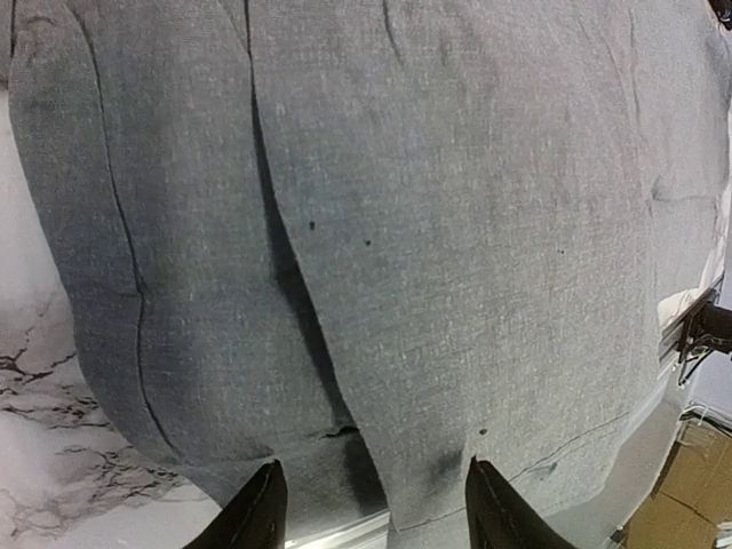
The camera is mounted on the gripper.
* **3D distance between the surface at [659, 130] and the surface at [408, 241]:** 9.6 in
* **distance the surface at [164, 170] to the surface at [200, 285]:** 1.2 in
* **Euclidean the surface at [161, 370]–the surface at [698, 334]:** 23.2 in
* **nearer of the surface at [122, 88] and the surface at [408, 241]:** The surface at [122, 88]
